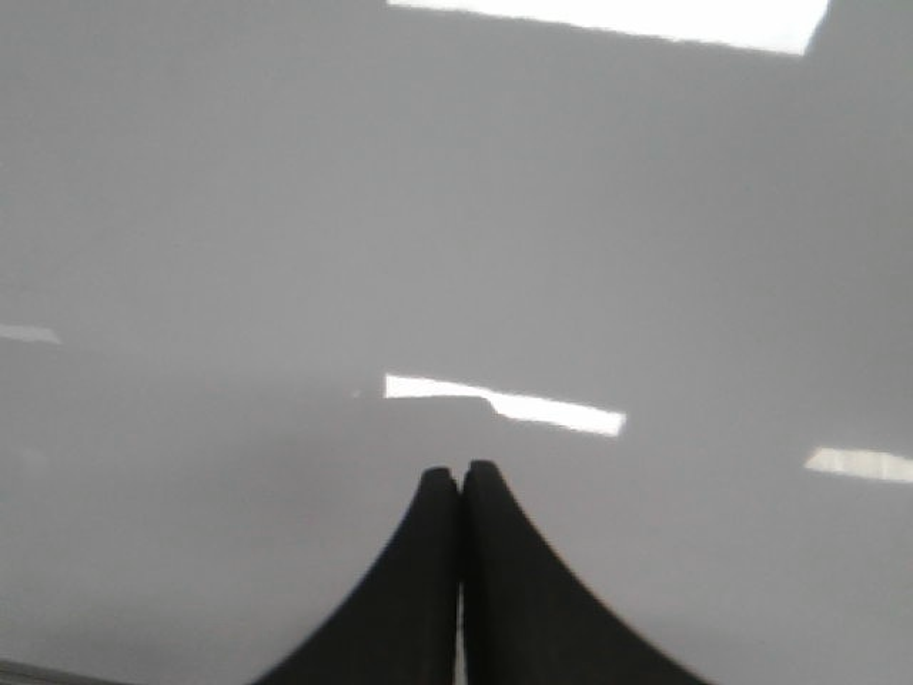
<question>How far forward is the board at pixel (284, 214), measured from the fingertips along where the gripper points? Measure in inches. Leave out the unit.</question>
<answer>3.8</answer>
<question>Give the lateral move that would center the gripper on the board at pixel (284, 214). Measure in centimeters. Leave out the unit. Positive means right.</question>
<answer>-4.9</answer>
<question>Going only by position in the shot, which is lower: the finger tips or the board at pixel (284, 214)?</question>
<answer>the finger tips</answer>
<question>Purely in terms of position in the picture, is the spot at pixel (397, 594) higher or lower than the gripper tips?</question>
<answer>lower</answer>
